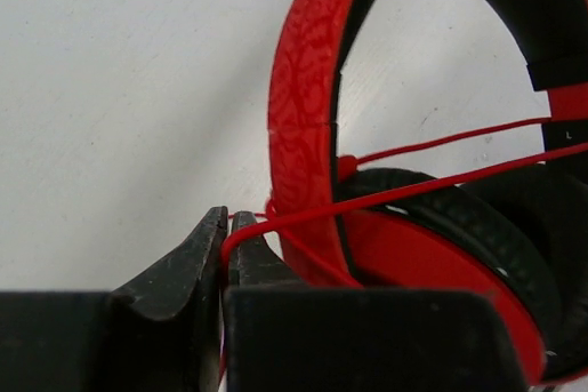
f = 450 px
Input: If a sheet slid horizontally across the camera's lens and covered the ear cups at (450,257) before the headband at (304,86), which side did it come in from, right or left?
A. right
B. left
Output: A
Input: Trimming the image upward from its lower edge, which of the headband at (304,86) or the ear cups at (450,257) is the last to be trimmed off?
A. the ear cups
B. the headband
Output: B
Input: Horizontally in the camera view, the space between the headband at (304,86) and the ear cups at (450,257) lies on which side of the headband at (304,86), left or right?
A. left
B. right
Output: B
